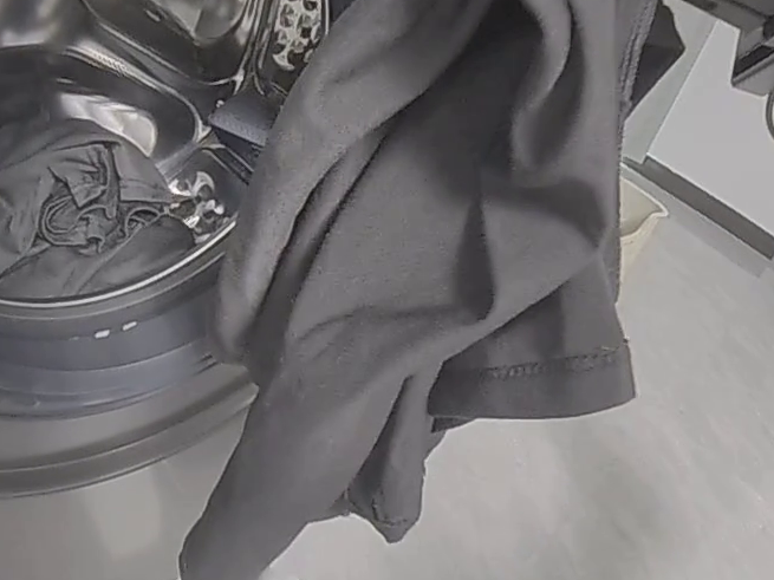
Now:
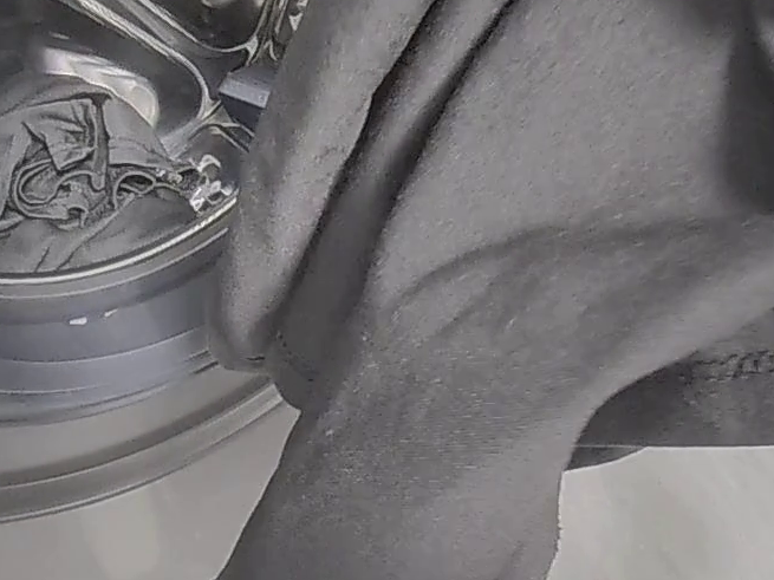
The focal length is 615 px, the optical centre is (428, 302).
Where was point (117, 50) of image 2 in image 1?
[120, 89]
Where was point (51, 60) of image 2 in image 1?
[66, 103]
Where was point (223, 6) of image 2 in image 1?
[211, 45]
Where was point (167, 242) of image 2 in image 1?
[172, 266]
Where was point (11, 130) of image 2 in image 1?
[37, 172]
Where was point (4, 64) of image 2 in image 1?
[23, 105]
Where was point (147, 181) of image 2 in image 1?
[152, 214]
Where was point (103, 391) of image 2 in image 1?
[128, 390]
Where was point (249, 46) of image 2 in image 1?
[236, 78]
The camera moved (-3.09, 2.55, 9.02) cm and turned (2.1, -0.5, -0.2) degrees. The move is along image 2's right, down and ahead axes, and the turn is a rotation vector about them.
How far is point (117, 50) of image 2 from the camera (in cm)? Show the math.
Same point in image 1: (120, 89)
Lens distortion: too large to triangulate
Estimated depth ~ 46.9 cm
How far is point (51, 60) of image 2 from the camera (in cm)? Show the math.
Same point in image 1: (66, 103)
Lens distortion: too large to triangulate
Estimated depth ~ 43.3 cm
